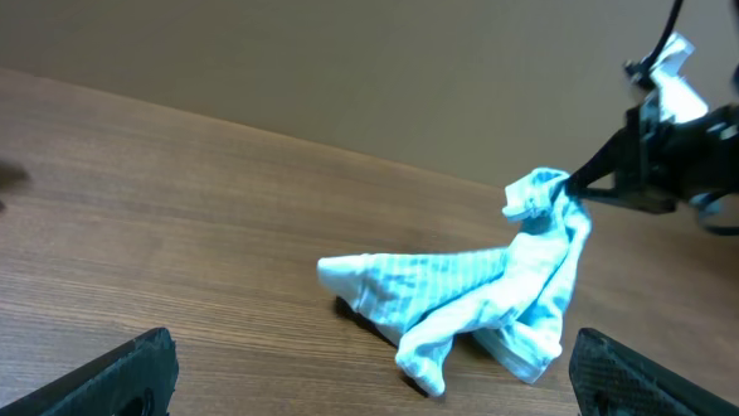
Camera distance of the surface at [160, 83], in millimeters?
556 mm
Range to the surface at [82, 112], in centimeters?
49.1 cm
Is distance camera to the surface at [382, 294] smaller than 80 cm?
yes
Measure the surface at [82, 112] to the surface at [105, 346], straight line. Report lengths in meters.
0.356 m
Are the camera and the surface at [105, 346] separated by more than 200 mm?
yes
